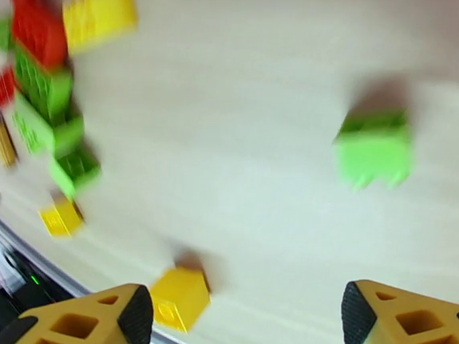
Which side of the yellow block at x=61, y=219, right or left as the camera sees it, would you poke so that it slides closer to the yellow lego at x=181, y=294? Left.
Scanning the photo from top to bottom, which of the yellow block at x=61, y=219 or the yellow lego at x=181, y=294 would you reach last? The yellow lego.
In image coordinates where x increases rightward, what sign, negative or positive, does the horizontal displacement from the yellow block at x=61, y=219 to the yellow lego at x=181, y=294 have? Positive.
